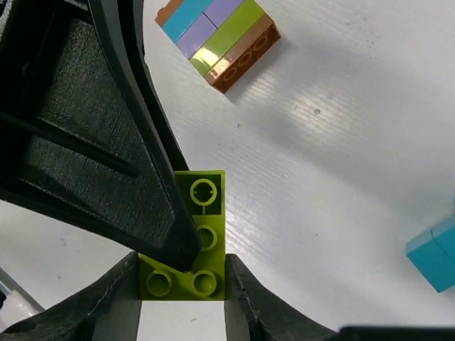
**Question:** Using only one horizontal arrow key, which one, left or right, walks a crosshair from the small teal brick at [427, 255] onto the lime green brick at [246, 16]?
**Answer:** left

**Question:** True or false: from the camera, it is false that the small teal brick at [427, 255] is right of the lime green lego at [202, 187]?
**Answer:** false

**Question:** In a y-up frame laid over the photo, is the y component of the offset vector from the lime green brick at [246, 16] toward the lime green lego at [202, 187] positive or negative?
**Answer:** negative

**Question:** Reading the picture as a north-up map, is the small teal brick at [427, 255] further north than the lime green lego at [202, 187]?
**Answer:** no

